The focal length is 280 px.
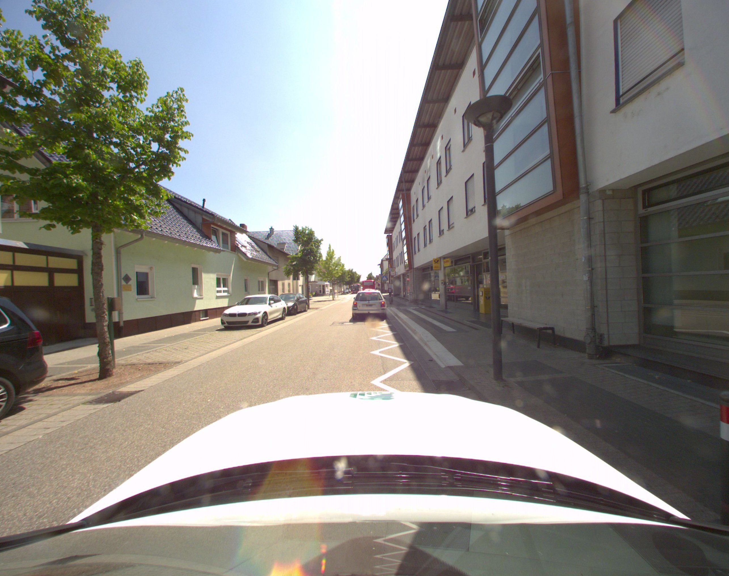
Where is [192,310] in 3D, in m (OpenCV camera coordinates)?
(-9.22, 1.19, 14.88)

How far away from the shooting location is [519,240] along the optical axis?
7527 mm

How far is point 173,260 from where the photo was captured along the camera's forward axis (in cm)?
1348

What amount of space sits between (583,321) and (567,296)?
73cm

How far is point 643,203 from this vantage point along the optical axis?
193 inches

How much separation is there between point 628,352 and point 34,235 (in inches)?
698

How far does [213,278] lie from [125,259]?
6248mm

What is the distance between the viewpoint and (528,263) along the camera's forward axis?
7151 mm

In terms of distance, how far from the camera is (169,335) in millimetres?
10736

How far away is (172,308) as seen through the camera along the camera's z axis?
13.3 m

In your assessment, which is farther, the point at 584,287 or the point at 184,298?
the point at 184,298

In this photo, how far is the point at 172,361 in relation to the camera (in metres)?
6.47

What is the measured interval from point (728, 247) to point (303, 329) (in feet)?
69.1

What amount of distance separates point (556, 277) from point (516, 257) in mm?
1747

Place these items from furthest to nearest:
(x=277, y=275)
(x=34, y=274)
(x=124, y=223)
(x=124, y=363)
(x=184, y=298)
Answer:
(x=277, y=275) > (x=184, y=298) > (x=34, y=274) > (x=124, y=363) > (x=124, y=223)

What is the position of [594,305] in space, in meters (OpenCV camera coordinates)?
(4.22, 0.32, 5.02)

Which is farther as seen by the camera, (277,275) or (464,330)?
(277,275)

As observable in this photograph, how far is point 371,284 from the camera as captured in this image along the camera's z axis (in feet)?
174

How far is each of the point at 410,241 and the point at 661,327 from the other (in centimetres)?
2055

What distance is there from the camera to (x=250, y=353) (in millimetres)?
6985

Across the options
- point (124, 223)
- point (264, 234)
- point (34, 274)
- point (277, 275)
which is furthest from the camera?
point (264, 234)

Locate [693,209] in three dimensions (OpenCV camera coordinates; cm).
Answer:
(620, -145, 511)

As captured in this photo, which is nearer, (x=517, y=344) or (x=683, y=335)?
(x=683, y=335)
